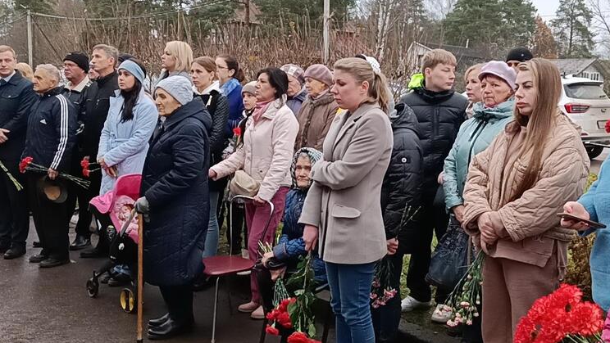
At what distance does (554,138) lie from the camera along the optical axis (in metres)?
3.51

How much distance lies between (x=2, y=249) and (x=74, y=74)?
221cm

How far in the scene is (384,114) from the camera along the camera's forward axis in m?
4.04

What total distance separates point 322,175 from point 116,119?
11.6ft

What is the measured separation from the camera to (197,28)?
3309cm

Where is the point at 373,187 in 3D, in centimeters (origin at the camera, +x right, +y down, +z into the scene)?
(40, 9, 404)

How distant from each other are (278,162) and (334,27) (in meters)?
15.8

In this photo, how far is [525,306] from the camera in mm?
3488

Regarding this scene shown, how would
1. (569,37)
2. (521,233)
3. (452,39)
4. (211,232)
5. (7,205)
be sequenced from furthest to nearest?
(569,37)
(452,39)
(7,205)
(211,232)
(521,233)

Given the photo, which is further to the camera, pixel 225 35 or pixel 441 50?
pixel 225 35

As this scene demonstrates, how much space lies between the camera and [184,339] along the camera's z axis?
5.47 meters

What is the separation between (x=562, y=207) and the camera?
11.2ft

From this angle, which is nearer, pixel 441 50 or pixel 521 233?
pixel 521 233

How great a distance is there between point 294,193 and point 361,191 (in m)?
0.92

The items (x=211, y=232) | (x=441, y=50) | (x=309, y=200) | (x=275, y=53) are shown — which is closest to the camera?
(x=309, y=200)

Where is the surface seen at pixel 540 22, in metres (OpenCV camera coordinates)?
(18.00, -11.41, 51.45)

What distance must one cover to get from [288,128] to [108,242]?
9.83 feet

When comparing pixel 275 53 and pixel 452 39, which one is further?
pixel 452 39

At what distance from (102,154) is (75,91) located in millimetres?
1392

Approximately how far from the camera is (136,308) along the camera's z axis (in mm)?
6211

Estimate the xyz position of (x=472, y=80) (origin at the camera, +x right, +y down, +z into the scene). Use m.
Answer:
(1.30, -0.71, 5.26)

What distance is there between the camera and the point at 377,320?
4729 mm

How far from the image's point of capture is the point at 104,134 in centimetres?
699
